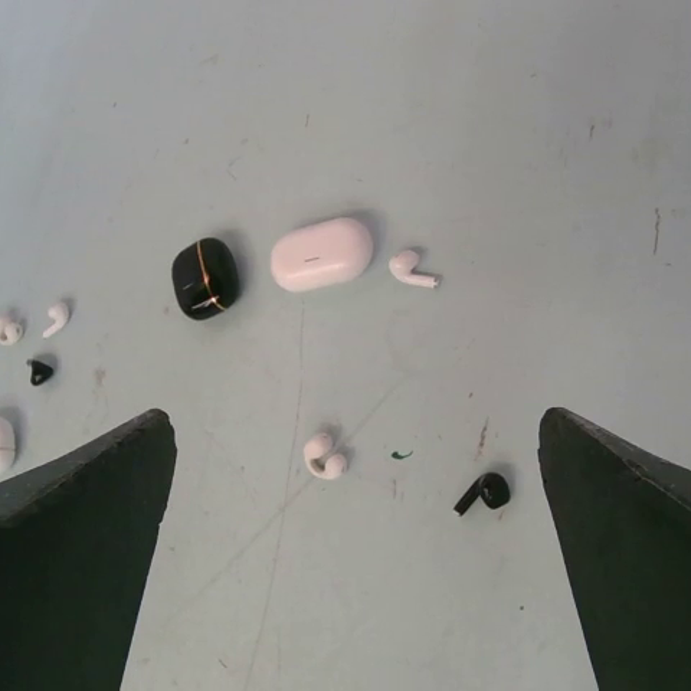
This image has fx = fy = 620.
How far does the white charging case at x=323, y=252 sit from the gripper fingertips? Answer: 9.2 in
How much more must the gripper move forward for its fingers to be level with the white earbud at x=403, y=262? Answer: 7.3 in
Does the end effector need a leftward or rightward shift to align with the white earbud at x=403, y=262? Answer: Right
